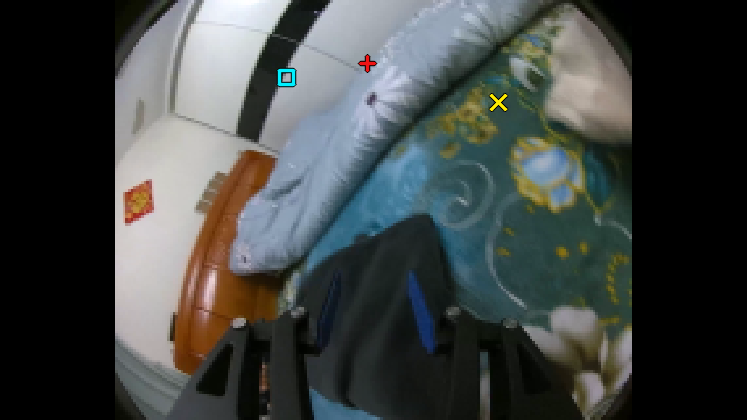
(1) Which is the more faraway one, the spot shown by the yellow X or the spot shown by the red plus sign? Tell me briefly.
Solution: the spot shown by the red plus sign
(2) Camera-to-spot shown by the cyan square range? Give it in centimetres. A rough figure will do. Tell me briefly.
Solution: Roughly 113 centimeters.
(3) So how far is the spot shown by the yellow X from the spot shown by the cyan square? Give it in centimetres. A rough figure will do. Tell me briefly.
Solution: Around 160 centimeters.
